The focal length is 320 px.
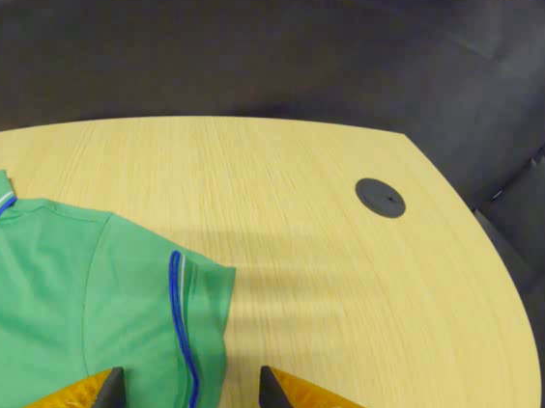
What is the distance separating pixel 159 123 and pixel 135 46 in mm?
105

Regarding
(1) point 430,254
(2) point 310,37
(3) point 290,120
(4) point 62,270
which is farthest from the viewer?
(3) point 290,120

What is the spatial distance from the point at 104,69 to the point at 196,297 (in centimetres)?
27.4

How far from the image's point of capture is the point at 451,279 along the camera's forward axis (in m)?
0.237

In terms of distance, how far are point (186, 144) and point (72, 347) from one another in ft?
0.764

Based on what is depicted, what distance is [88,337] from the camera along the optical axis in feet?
0.437

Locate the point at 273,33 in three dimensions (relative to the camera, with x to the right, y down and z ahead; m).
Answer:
(0.016, -0.207, 0.286)

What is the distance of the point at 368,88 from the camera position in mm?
371

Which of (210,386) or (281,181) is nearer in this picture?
(210,386)

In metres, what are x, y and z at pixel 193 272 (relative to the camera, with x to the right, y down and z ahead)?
(-0.048, 0.048, 0.184)

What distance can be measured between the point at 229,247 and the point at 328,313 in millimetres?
83

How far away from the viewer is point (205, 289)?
17.7 cm

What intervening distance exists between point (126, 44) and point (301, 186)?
235 millimetres

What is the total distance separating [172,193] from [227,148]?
93 mm

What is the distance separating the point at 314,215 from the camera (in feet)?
0.828

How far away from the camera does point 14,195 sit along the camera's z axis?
19.5 cm

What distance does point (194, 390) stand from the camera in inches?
5.03

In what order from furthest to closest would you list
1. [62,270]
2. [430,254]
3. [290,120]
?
[290,120], [430,254], [62,270]

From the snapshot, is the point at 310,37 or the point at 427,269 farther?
the point at 310,37

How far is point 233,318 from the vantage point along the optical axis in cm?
16.6

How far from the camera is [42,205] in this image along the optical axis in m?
0.192

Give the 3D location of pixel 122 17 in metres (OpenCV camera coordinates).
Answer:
(-0.124, -0.214, 0.223)

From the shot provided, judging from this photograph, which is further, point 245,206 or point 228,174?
point 228,174
